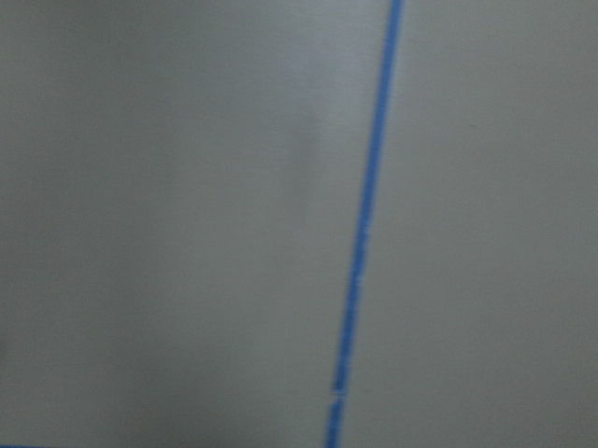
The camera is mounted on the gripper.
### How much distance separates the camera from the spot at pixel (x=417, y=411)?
32.0 cm

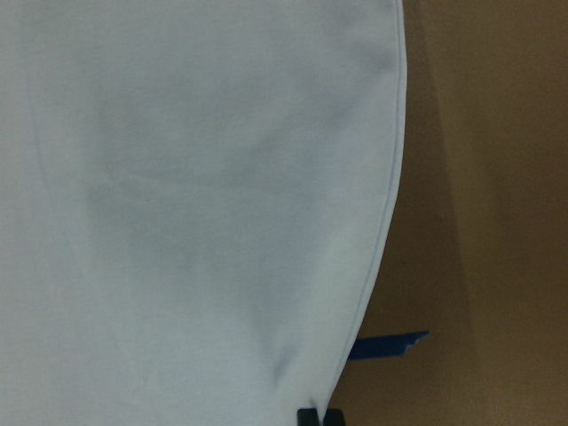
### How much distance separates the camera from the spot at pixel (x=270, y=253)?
20.1 cm

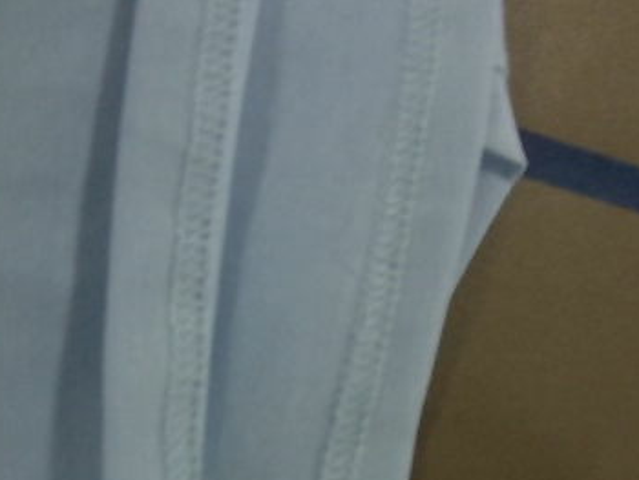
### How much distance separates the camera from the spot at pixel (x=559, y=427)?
17.0 cm

